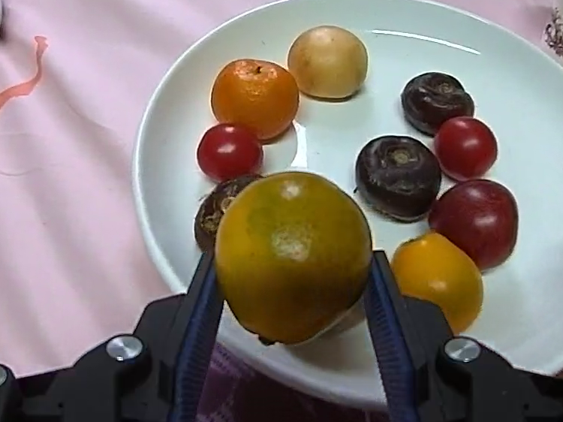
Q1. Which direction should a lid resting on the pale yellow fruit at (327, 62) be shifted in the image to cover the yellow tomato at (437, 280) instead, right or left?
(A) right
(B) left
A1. A

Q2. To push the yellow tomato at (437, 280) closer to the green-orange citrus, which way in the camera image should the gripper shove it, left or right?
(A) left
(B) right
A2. A

